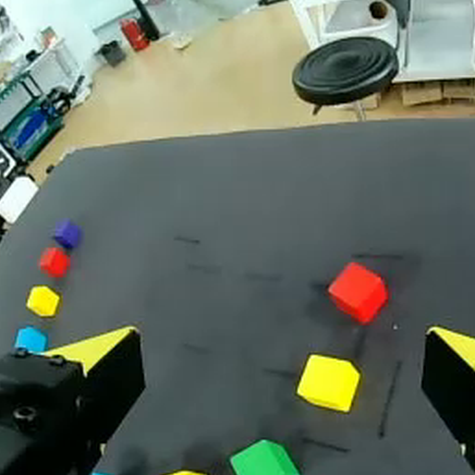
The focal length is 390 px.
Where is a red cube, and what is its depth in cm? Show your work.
Position in the image: (355, 292)
Opposite edges: (341, 310), (378, 273)
Span in pixels = √((378 - 341)² + (310 - 273)²) = 52 px
Physical span ≈ 3.8 cm
Depth = focal length · physical span / span in pixels = 390 · 3.8 / 52 = 28.5 cm
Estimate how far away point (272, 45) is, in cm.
274.9
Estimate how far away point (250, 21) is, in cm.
334.6
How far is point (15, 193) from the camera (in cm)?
212.2
